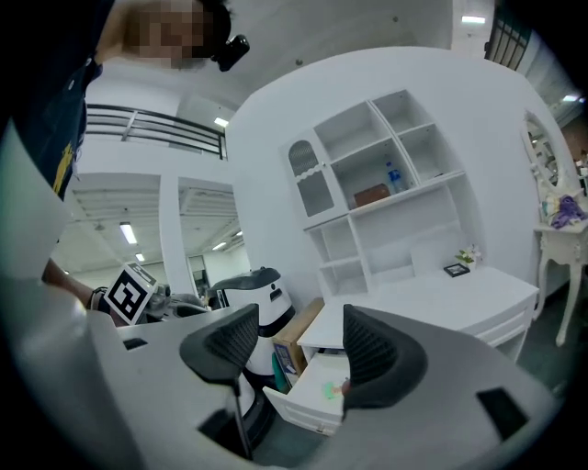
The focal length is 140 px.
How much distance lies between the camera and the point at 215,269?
637.1cm

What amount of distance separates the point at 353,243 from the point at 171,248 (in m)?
1.85

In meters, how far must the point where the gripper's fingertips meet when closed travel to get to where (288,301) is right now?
1.36

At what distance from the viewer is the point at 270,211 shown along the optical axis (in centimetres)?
160.7

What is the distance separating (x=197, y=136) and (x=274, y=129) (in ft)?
5.86

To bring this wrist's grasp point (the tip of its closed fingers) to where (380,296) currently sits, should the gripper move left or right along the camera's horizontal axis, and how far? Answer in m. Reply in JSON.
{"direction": "right", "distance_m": 0.509}

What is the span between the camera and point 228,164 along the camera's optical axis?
6.939 ft

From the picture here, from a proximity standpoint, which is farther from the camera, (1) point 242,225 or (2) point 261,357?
(1) point 242,225

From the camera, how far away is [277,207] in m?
1.54

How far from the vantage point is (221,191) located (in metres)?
2.15

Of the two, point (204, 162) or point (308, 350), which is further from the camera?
point (204, 162)

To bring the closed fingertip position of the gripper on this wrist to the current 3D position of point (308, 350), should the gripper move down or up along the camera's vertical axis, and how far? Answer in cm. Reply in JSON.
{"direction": "down", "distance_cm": 50.6}

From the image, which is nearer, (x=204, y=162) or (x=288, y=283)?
(x=288, y=283)

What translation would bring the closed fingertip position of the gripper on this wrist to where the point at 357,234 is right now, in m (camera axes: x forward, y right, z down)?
(0.686, 0.376, -0.055)

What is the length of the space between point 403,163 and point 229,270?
779.4 centimetres

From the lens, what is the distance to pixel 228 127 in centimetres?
222.2

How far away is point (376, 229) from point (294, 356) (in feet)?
3.35

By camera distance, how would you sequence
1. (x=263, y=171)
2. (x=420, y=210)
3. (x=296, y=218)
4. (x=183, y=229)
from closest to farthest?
(x=420, y=210) < (x=296, y=218) < (x=263, y=171) < (x=183, y=229)

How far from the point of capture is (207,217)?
319.9 centimetres

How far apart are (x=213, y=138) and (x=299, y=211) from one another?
2.80m

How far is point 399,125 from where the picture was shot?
2.469 feet

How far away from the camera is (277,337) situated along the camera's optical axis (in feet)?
2.48

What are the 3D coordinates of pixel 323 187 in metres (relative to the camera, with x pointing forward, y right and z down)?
(0.841, 0.174, -0.297)

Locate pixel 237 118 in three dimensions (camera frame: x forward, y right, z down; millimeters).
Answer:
(2017, -1087, -2152)

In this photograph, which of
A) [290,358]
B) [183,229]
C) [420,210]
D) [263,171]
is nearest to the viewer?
[290,358]

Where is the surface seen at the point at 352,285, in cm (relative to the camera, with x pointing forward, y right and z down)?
(101.6, 44.1, 39.6)

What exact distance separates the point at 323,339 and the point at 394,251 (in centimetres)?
77.6
